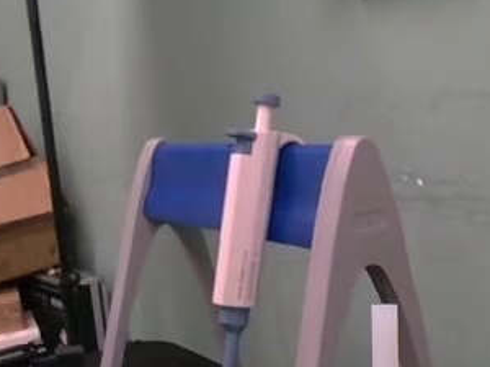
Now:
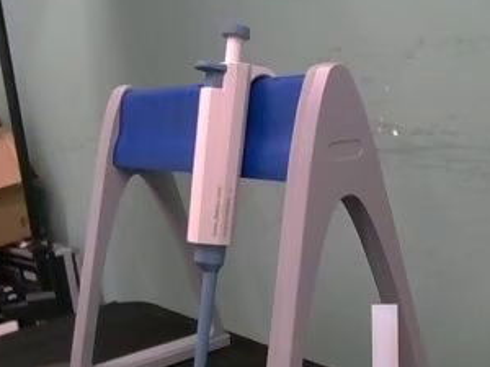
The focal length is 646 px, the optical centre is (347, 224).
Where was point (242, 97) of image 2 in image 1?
[271, 163]
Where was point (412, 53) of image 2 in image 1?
[438, 105]
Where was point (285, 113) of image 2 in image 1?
[311, 181]
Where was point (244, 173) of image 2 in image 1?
[270, 236]
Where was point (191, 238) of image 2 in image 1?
[217, 300]
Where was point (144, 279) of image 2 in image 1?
[167, 311]
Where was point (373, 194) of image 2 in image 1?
[395, 264]
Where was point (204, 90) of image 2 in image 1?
[234, 156]
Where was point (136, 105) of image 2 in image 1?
[167, 159]
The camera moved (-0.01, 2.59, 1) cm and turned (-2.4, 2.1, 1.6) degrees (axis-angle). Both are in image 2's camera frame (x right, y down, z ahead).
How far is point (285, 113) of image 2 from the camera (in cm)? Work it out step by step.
Match in image 1: (311, 181)
Lens distortion: small
With the camera's turn undone = (311, 181) rotated by (2.4, -2.1, -1.6) degrees = (285, 155)
Parallax in y = 155 - 113 = 42 px
Pixels from centre = 155 - 224 = -69 px
Depth = (focal length · move down - pixels from centre · move ahead) / parallax = (646 · 2.59 - (-69) · 1) / 42 = (1673.14 - (-69)) / 42 = 1742.14 / 42 = 41.5 cm
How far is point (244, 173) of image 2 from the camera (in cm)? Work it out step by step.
Match in image 1: (270, 236)
Lens distortion: small
With the camera's turn undone = (270, 236) rotated by (2.4, -2.1, -1.6) degrees = (246, 211)
Parallax in y = 211 - 173 = 38 px
Pixels from centre = 211 - 224 = -13 px
Depth = (focal length · move down - pixels from centre · move ahead) / parallax = (646 · 2.59 - (-13) · 1) / 38 = (1673.14 - (-13)) / 38 = 1686.14 / 38 = 44.4 cm
